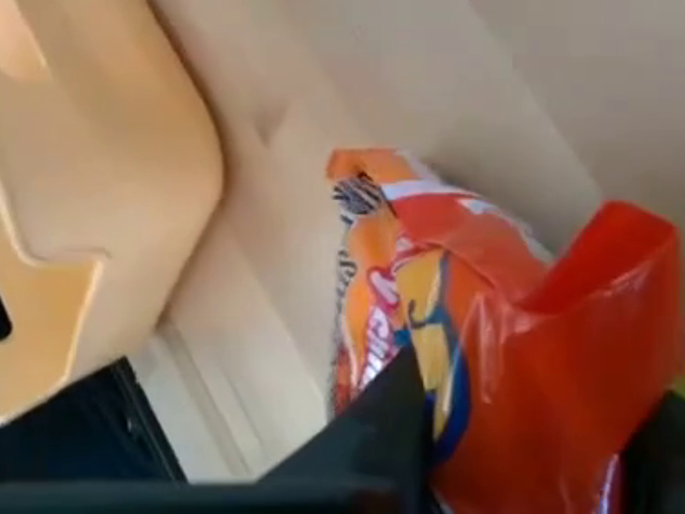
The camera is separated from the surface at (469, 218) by 10 centimeters.
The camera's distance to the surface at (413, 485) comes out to 6 centimeters.
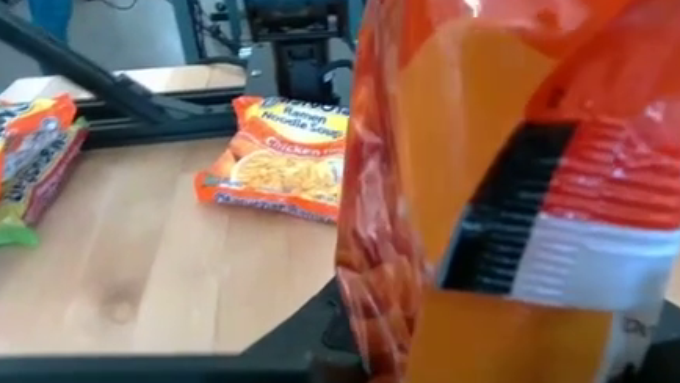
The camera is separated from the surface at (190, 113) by 50 centimeters.
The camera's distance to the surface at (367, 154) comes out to 7 centimeters.
